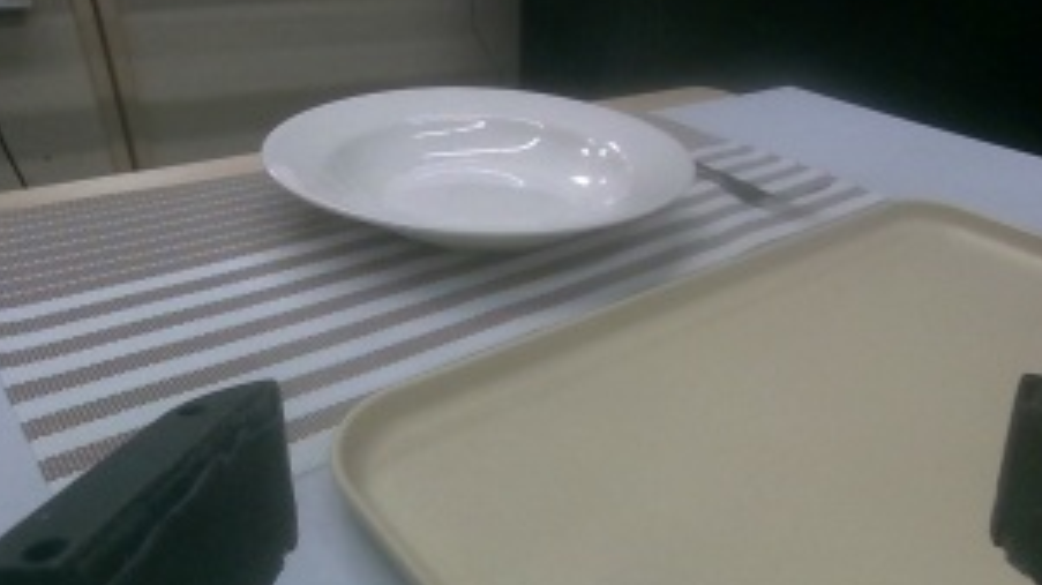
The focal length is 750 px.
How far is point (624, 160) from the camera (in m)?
0.413
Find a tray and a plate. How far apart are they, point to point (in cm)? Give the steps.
Tray: pixel (673, 496), depth ≈ 22.5 cm
Plate: pixel (472, 167), depth ≈ 43.2 cm
Gap across the image ≈ 17.5 cm
Depth gap = 43.2 − 22.5 = 20.7 cm
Distance = √(gap across the image² + depth gap²) = √(17.5² + 20.7²) = 27.1 cm
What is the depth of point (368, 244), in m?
0.355
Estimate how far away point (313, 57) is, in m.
1.525
